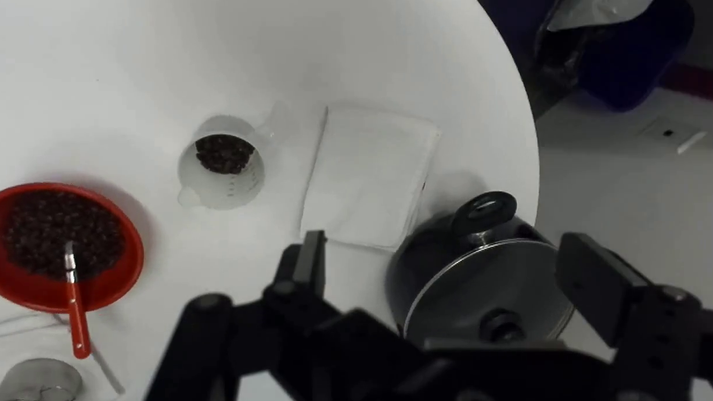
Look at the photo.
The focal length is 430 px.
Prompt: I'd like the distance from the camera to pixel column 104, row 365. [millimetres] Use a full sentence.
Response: The distance between the lens and pixel column 104, row 365 is 595 mm.

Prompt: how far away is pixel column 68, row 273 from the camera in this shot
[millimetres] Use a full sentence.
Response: Pixel column 68, row 273 sits 484 mm from the camera.

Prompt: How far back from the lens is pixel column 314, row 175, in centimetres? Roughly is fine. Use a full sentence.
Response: The range from the camera to pixel column 314, row 175 is 52 cm.

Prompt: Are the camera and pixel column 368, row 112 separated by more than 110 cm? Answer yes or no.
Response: no

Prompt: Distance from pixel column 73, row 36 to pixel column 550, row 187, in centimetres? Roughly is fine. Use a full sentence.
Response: The actual distance between pixel column 550, row 187 and pixel column 73, row 36 is close to 101 cm.

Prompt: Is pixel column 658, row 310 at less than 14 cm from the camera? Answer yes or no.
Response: yes

